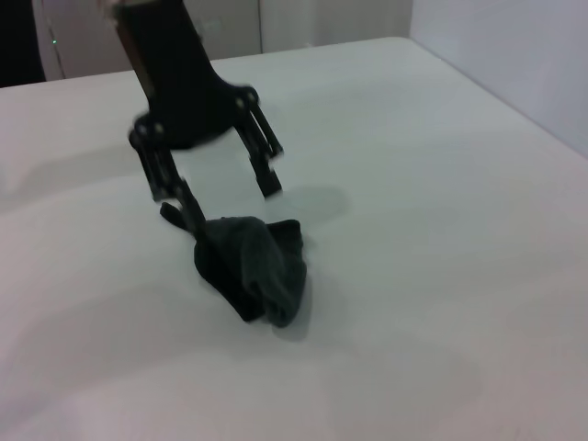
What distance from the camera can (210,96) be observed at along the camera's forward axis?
0.351 metres

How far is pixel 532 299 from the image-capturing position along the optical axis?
412 mm

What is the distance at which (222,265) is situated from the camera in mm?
412

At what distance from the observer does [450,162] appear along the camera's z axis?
22.00 inches

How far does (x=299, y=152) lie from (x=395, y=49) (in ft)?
1.010

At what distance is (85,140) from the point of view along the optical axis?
22.93 inches

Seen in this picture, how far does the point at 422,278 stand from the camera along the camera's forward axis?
0.427 metres

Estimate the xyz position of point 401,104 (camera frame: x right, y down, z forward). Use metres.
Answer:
(0.120, -0.139, 0.656)

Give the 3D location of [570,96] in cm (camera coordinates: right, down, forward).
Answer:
(27.3, -12.7, 56.9)

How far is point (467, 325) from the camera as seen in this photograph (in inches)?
15.39

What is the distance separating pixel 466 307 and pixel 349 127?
27.5cm

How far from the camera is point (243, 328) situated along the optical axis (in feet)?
1.266

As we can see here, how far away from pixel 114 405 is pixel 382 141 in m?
0.377

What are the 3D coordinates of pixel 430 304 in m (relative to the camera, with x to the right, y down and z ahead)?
(0.095, 0.060, 0.406)

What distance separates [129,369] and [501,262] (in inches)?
11.36

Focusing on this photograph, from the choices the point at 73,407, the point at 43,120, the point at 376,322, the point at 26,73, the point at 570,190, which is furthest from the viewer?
the point at 26,73

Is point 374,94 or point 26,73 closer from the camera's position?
point 374,94

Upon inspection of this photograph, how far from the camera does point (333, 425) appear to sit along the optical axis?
0.329m

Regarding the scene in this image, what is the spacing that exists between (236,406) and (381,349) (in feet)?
0.337

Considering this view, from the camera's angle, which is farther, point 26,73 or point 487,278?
point 26,73

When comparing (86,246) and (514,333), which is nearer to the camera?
(514,333)

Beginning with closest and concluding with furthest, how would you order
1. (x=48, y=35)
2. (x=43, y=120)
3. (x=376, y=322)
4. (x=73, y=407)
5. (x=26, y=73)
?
(x=73, y=407), (x=376, y=322), (x=43, y=120), (x=26, y=73), (x=48, y=35)

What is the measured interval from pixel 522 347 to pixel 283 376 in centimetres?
16.2
